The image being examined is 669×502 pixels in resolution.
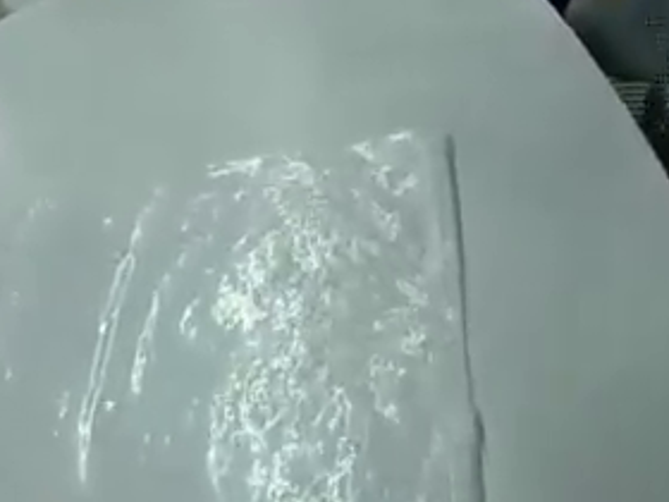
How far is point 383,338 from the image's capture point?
6.51 inches

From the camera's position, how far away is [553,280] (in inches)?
6.47

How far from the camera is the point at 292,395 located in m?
0.160

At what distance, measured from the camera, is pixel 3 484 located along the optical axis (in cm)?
16.2

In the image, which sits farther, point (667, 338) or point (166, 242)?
point (166, 242)

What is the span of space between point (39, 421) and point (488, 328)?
181 millimetres

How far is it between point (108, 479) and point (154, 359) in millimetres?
49

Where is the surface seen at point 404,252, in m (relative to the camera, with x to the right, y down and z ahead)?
(0.026, 0.000, 0.185)

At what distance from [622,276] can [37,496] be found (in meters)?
0.236

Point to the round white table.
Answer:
(622, 357)

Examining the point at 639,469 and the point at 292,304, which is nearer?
the point at 639,469

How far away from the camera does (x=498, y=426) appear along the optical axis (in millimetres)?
139

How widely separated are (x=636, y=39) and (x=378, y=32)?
15.1 cm

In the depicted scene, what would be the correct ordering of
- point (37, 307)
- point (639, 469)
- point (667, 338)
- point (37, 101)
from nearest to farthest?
point (639, 469)
point (667, 338)
point (37, 307)
point (37, 101)

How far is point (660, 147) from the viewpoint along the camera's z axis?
0.699 ft

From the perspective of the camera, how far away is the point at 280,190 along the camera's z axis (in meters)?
0.220

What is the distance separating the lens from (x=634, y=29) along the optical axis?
22.4cm

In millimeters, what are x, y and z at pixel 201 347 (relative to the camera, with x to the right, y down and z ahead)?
(-49, 34, 180)

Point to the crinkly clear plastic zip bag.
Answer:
(287, 357)
